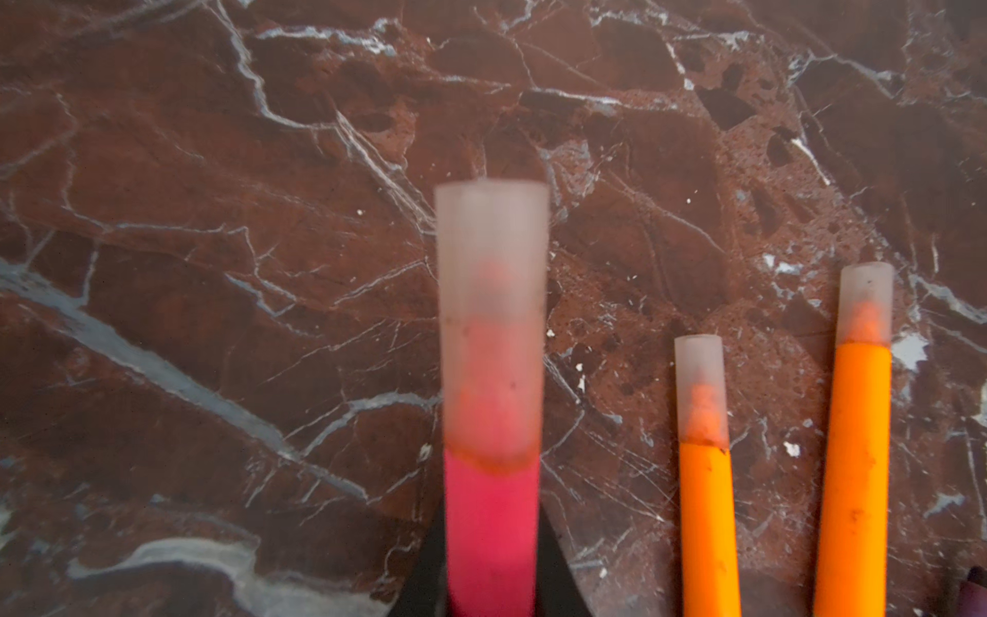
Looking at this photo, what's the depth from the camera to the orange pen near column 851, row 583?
11.1 cm.
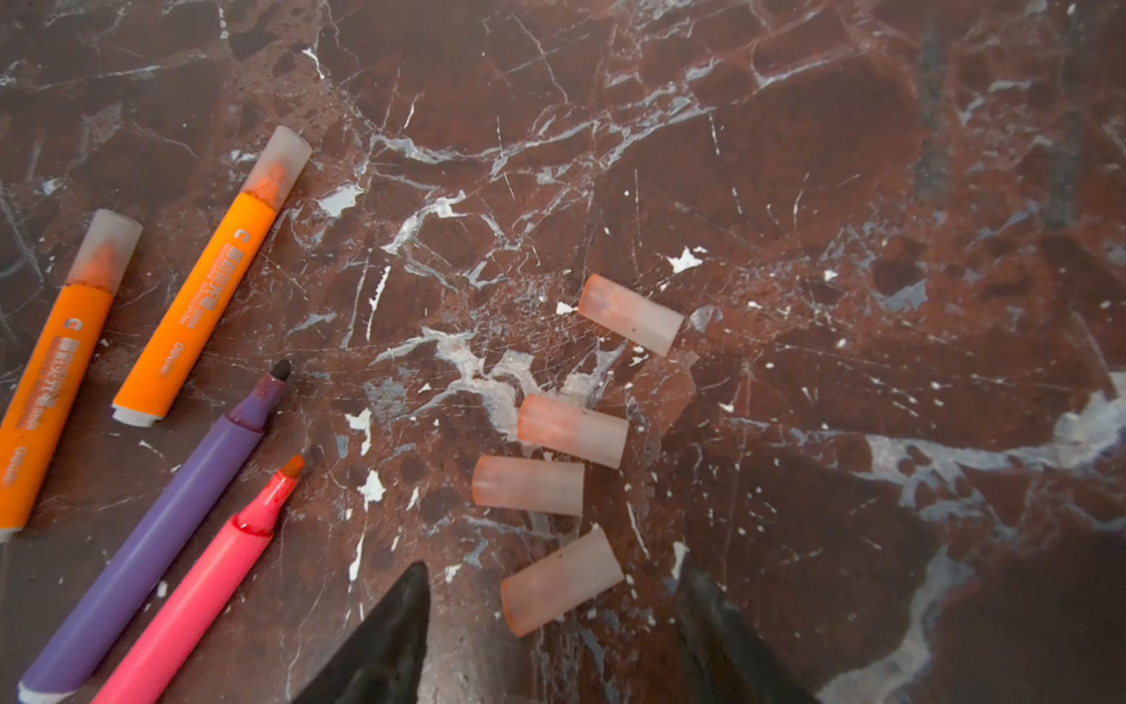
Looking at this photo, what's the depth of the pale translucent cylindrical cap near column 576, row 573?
12.0 cm.
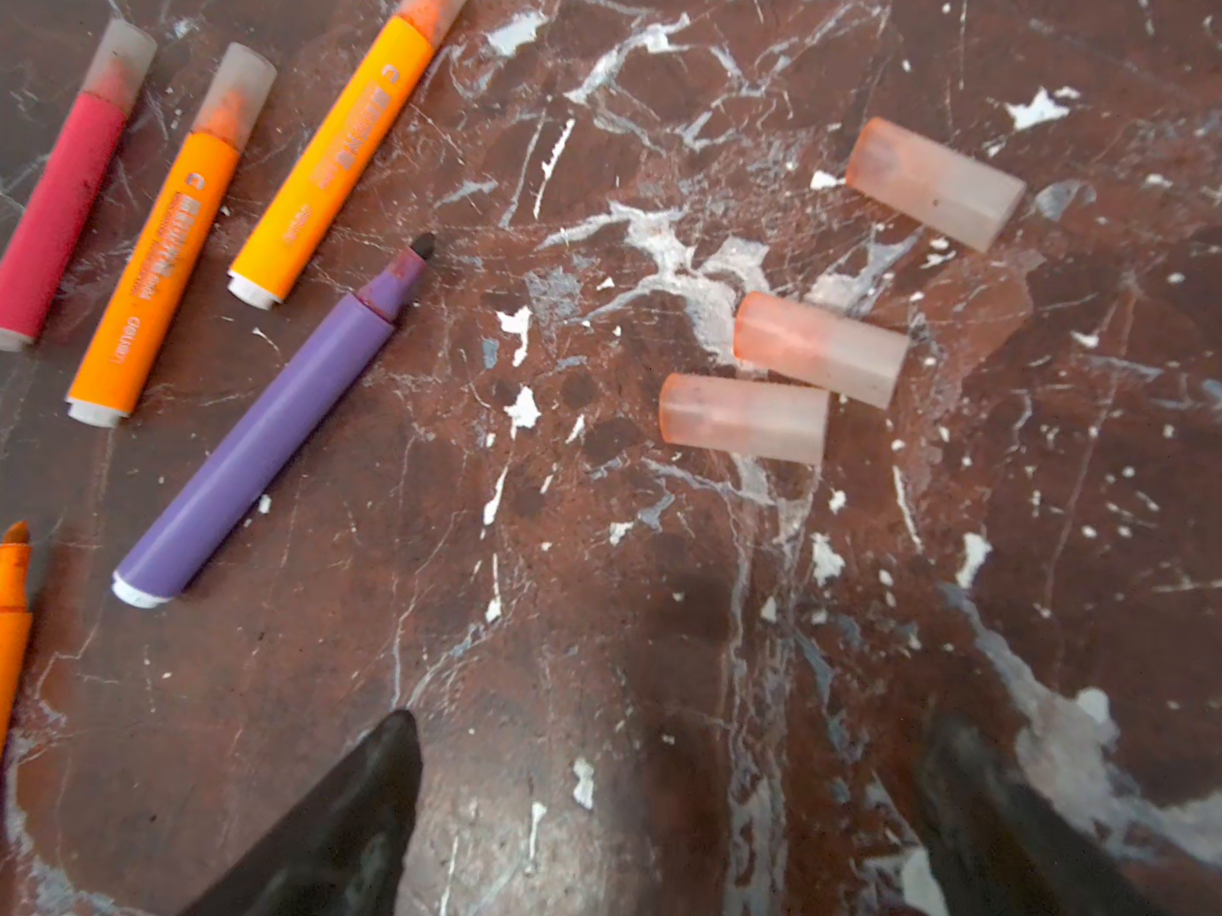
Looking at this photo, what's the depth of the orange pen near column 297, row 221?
18.7 cm.
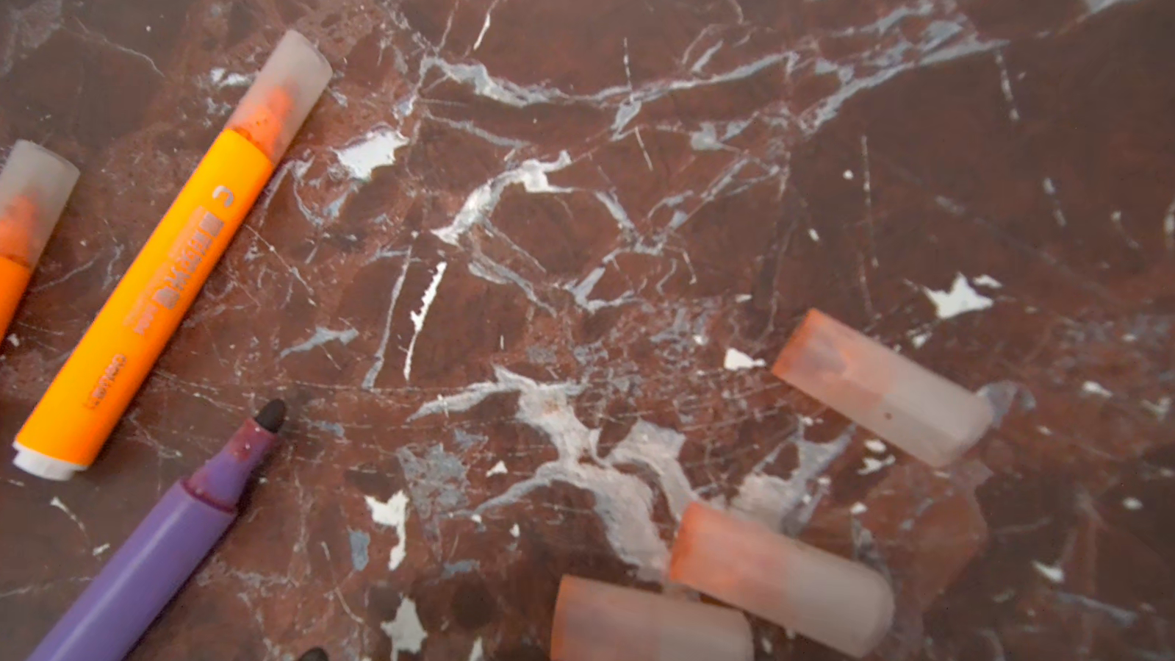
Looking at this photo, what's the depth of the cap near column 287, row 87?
14.9 cm.
